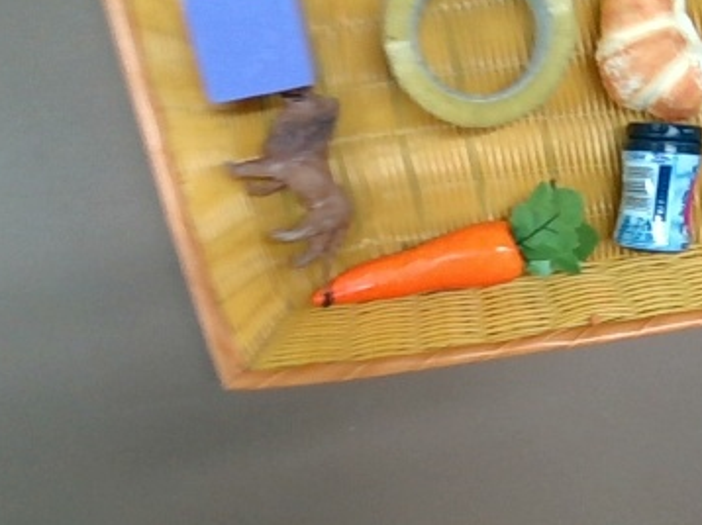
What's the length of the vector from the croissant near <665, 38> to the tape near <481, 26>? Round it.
Just about 12 cm.
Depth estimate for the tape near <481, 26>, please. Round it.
I'd say 49 cm.
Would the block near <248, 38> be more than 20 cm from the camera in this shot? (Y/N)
Y
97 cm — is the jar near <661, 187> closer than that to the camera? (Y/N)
Y
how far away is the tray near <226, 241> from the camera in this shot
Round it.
Depth: 49 cm.
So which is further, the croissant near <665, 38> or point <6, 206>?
Point <6, 206> is the more distant one.
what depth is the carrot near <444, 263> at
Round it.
I'd say 49 cm.
